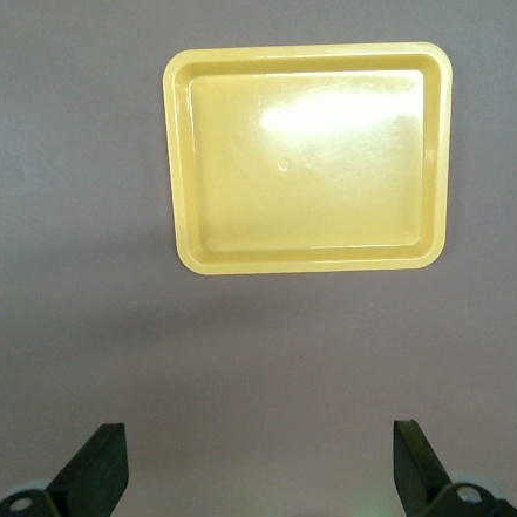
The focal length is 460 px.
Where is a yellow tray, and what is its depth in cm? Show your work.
Pixel: (308, 150)
Endpoints: (170, 163), (448, 154)
Size in pixels = √((448 − 170)² + (163 − 154)²) = 278 px
Real size ≈ 33.0 cm
Depth = focal length × real size / size in pixels = 460 × 33.0 / 278 = 54.6 cm
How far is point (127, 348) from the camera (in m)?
0.63
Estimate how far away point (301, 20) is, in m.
0.53
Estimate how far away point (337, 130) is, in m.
0.56
